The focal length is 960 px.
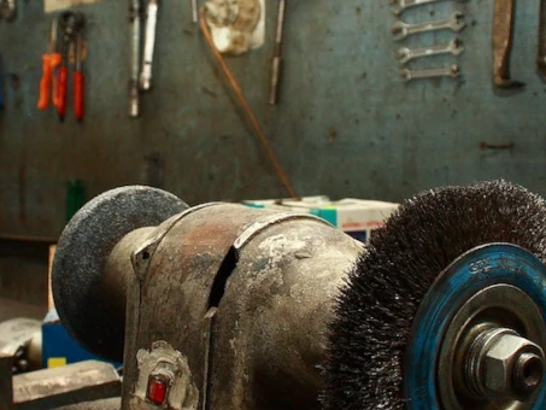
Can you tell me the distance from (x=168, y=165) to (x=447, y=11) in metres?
0.75

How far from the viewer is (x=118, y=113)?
213 centimetres

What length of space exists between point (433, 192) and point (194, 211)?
0.79 ft

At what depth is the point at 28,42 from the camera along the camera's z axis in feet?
7.84

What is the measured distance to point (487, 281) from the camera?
0.57 metres

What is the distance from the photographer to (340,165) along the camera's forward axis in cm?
169

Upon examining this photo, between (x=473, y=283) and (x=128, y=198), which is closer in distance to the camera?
(x=473, y=283)

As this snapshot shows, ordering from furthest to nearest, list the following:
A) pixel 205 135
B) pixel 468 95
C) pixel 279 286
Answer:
1. pixel 205 135
2. pixel 468 95
3. pixel 279 286

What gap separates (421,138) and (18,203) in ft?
4.10

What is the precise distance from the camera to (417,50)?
1553 mm

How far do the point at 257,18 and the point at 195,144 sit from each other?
1.00ft

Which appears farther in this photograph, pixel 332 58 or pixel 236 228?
pixel 332 58

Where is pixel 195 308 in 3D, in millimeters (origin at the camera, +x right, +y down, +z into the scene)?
(-55, 73, 680)

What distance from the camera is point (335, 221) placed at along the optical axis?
1260mm

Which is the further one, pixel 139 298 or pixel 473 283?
pixel 139 298

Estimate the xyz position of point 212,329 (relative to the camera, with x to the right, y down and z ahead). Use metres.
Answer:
(-0.04, 0.09, 0.66)

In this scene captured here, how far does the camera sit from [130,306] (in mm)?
756

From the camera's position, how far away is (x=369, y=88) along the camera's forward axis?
163 centimetres

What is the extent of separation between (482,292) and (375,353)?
77 mm

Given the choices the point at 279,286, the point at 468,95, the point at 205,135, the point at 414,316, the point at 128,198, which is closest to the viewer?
the point at 414,316

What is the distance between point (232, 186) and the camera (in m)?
1.89

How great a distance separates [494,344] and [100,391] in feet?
2.01

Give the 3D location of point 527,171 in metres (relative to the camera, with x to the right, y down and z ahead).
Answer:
(0.37, -0.05, 1.44)
